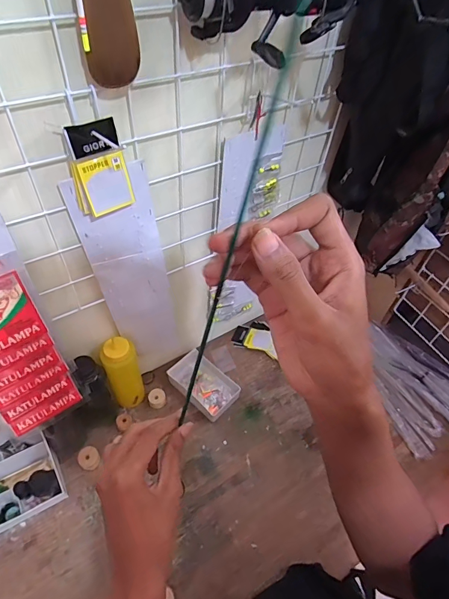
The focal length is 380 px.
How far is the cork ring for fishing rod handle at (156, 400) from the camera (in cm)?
76.7
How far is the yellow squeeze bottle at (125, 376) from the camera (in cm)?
70.5
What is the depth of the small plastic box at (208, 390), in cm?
79.0
